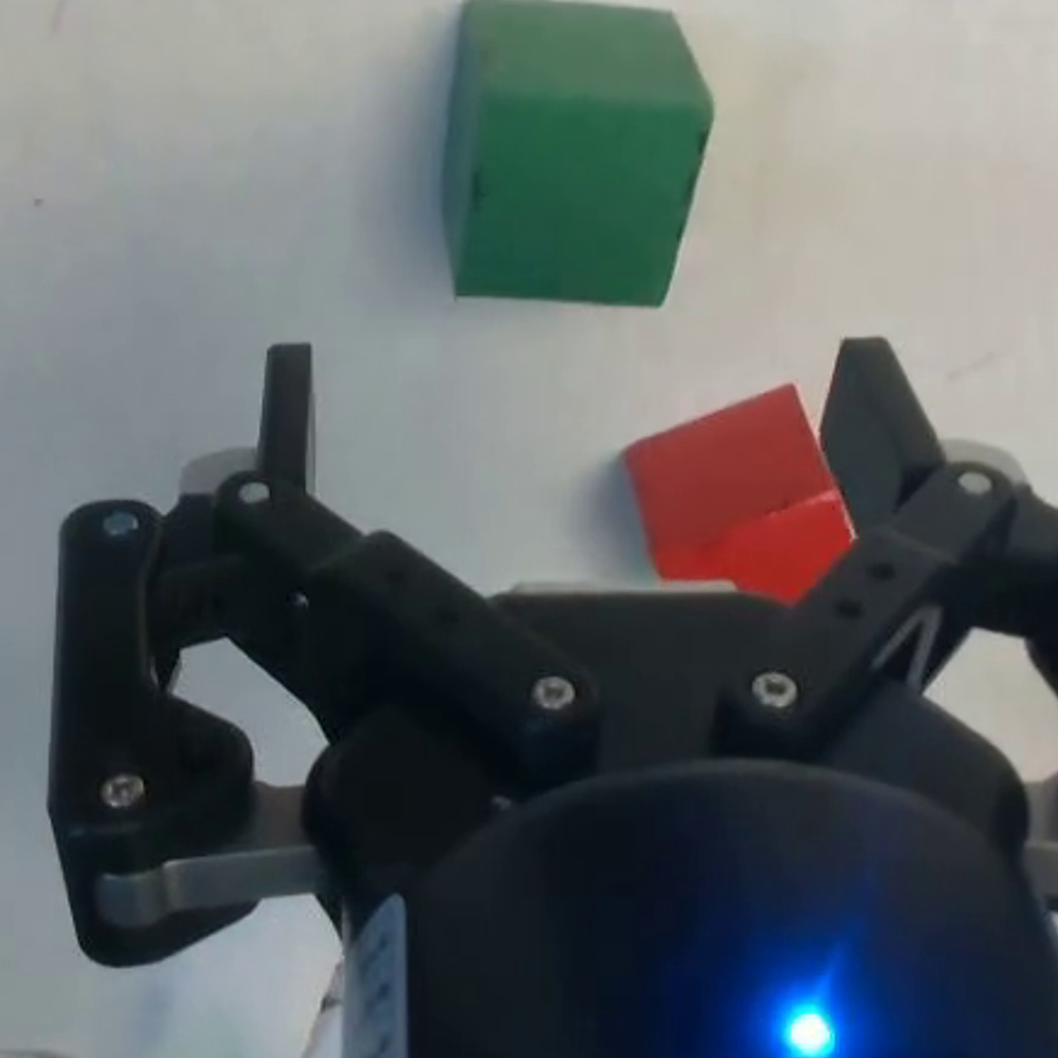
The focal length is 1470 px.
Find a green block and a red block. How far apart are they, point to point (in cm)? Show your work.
Green block: pixel (583, 110), depth ≈ 30.2 cm
Red block: pixel (734, 486), depth ≈ 39.4 cm
Gap in the image plane ≈ 8.9 cm
Depth gap = 39.4 − 30.2 = 9.2 cm
Distance = √(gap in the image plane² + depth gap²) = √(8.9² + 9.2²) = 12.8 cm
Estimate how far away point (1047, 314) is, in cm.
40.1
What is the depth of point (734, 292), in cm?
39.3
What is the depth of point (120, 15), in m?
0.338
